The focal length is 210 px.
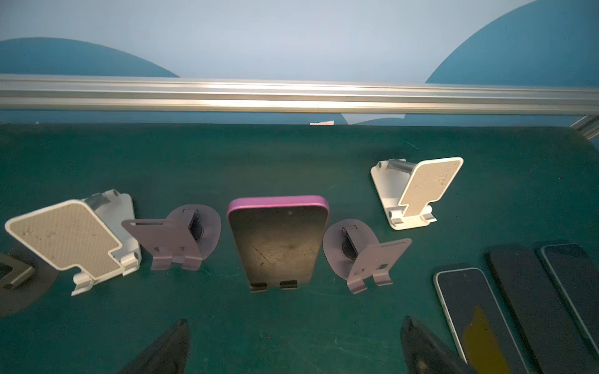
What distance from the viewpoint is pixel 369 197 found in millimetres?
337

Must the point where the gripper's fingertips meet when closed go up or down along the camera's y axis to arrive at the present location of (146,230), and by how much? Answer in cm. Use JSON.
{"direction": "up", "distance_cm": 3.1}

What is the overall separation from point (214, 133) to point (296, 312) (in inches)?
12.13

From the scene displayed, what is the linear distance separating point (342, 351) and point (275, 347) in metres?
0.079

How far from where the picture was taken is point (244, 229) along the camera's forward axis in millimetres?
150

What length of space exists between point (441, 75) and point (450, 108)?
0.062 meters

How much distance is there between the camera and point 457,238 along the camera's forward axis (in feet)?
1.040

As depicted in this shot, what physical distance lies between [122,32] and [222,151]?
17.7cm

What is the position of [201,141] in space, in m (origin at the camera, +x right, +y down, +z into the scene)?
(-0.165, -0.109, 0.367)

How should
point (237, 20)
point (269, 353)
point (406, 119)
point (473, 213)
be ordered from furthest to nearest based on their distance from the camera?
point (406, 119) > point (473, 213) > point (237, 20) > point (269, 353)

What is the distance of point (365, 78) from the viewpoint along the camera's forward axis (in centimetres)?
34.1

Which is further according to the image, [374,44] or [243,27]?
[374,44]

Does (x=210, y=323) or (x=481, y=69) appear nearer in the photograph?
(x=210, y=323)

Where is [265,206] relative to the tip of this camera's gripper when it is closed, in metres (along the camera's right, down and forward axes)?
(-0.018, -0.051, 0.039)

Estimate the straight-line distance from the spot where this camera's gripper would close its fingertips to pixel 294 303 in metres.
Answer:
0.182

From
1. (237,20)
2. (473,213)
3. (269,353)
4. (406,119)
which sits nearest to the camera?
(269,353)

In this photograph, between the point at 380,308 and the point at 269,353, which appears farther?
the point at 380,308

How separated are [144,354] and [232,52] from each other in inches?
13.33

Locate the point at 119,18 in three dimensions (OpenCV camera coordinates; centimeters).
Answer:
(-21.2, -21.5, 25.5)

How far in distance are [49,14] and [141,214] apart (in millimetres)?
237

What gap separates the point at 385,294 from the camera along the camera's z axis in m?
0.276

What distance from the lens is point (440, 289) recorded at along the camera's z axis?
282 millimetres

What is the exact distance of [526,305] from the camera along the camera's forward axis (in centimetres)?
27.5

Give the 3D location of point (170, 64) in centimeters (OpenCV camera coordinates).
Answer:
(-17.8, -19.2, 30.1)

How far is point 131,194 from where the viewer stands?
0.316 metres

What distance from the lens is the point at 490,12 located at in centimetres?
27.8

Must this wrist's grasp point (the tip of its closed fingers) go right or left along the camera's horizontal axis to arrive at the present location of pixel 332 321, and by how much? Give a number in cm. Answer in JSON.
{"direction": "right", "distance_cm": 4.6}
